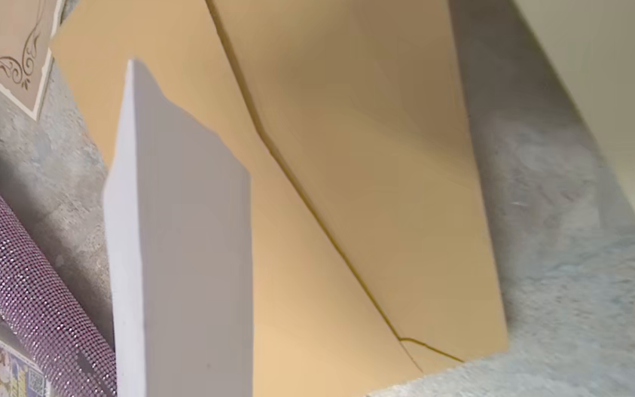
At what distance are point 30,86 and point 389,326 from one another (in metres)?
0.233

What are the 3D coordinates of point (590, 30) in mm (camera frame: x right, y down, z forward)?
(74, -44, 188)

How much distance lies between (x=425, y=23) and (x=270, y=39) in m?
0.058

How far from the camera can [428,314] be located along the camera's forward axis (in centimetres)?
21.0

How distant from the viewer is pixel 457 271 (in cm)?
20.5

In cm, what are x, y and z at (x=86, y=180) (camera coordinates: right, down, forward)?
(-12.9, -1.1, 26.8)

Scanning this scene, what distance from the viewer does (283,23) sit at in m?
0.219

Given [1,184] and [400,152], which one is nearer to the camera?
[400,152]

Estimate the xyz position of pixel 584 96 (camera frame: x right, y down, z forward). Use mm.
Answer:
(75, -26, 190)

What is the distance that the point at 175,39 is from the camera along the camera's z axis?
0.779ft

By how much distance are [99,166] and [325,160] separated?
0.416 feet

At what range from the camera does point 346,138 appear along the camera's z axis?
0.706ft

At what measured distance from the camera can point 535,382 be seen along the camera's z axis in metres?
0.200

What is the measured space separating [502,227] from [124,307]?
13.6 centimetres

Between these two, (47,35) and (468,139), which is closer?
(468,139)

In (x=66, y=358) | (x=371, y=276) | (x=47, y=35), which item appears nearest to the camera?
(x=371, y=276)

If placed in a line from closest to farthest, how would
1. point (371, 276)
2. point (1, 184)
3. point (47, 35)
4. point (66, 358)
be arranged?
point (371, 276)
point (66, 358)
point (47, 35)
point (1, 184)

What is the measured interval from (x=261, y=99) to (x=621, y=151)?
12.0 centimetres

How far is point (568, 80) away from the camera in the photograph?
0.626 feet

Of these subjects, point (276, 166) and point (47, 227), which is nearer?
point (276, 166)

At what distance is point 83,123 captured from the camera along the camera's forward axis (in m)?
0.265

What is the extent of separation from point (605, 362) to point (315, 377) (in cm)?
9.9

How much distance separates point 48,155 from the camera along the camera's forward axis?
0.278m
